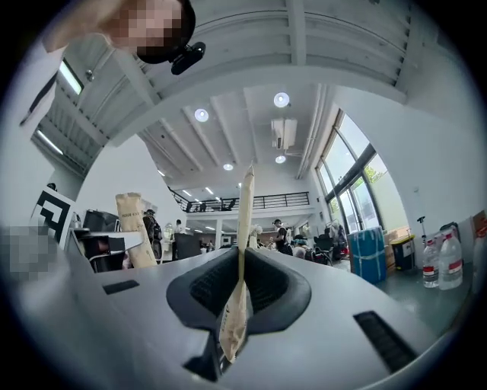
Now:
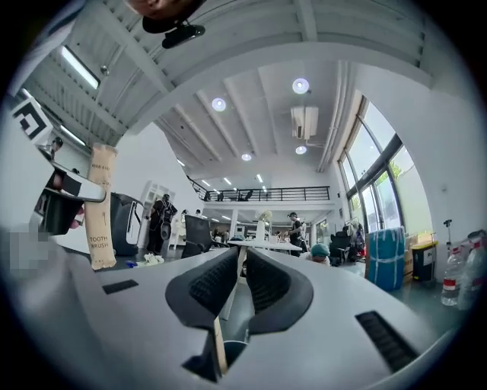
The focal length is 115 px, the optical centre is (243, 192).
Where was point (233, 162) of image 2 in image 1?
[215, 172]
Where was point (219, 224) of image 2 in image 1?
[203, 234]
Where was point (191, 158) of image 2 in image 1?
[171, 167]
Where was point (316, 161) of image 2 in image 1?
[295, 168]
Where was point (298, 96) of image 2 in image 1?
[279, 109]
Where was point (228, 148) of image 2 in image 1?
[209, 158]
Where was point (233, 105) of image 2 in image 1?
[216, 116]
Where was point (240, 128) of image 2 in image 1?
[221, 138]
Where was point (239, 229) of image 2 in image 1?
[225, 239]
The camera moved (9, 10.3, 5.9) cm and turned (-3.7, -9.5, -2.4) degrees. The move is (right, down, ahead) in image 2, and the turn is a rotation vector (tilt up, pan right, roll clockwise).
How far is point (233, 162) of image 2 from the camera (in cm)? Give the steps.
In image 1: (215, 172)
Lens distortion: small
Without the rotation = (215, 172) rotated by (3.7, 9.5, 2.4) degrees = (235, 164)
Parallax in x = 235 − 233 = 2 px, too small to triangulate
Estimated depth ≈ 767.2 cm
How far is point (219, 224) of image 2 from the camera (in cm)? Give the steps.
In image 1: (203, 234)
Lens distortion: small
Without the rotation = (203, 234) rotated by (3.7, 9.5, 2.4) degrees = (223, 223)
Parallax in x = 223 − 219 = 4 px, too small to triangulate
Estimated depth ≈ 855.7 cm
